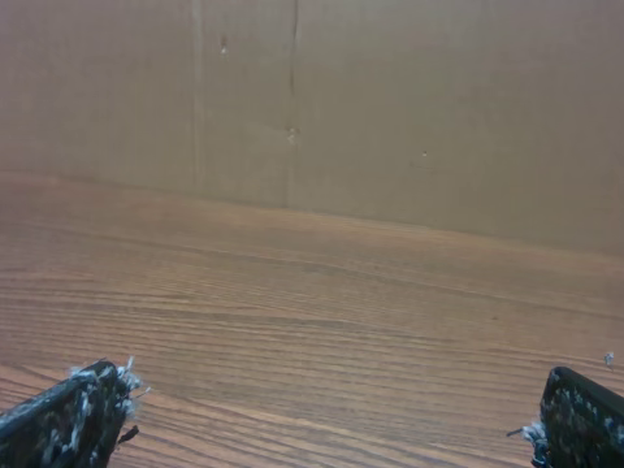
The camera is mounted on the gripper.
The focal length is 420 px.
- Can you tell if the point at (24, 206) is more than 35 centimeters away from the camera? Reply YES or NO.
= YES
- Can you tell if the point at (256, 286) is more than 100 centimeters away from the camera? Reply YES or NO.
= NO
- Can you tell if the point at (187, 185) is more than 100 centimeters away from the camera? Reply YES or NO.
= NO
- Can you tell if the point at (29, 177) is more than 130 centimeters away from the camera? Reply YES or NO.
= NO
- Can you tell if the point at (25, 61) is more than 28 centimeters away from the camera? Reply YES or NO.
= YES
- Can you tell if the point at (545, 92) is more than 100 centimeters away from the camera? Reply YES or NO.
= NO
